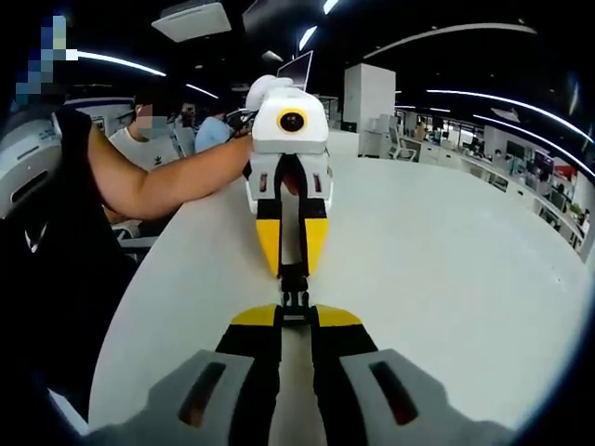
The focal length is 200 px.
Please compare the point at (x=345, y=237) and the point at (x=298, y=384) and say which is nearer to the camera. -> point at (x=298, y=384)
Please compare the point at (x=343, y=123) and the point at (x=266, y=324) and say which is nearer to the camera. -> point at (x=266, y=324)
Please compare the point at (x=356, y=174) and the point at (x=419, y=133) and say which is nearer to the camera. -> point at (x=356, y=174)
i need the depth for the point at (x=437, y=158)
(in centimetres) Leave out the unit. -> 217.1
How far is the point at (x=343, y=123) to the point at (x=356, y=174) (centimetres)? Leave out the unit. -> 505.7
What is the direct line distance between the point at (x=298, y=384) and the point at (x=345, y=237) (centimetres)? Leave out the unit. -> 18.1
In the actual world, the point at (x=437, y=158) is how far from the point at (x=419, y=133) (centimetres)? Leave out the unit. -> 113.1
